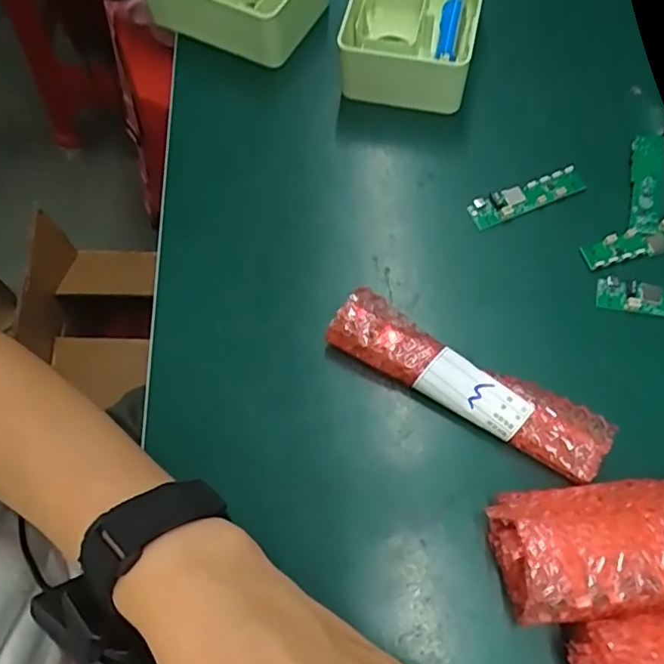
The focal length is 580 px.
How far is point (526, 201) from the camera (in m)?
0.441
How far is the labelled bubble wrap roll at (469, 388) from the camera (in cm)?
38.6
